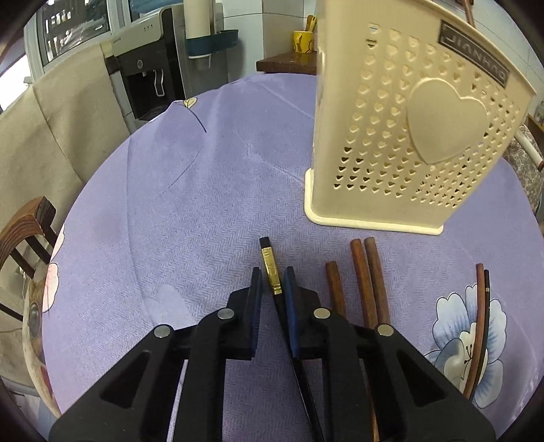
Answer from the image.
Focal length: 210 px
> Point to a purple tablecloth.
177,218
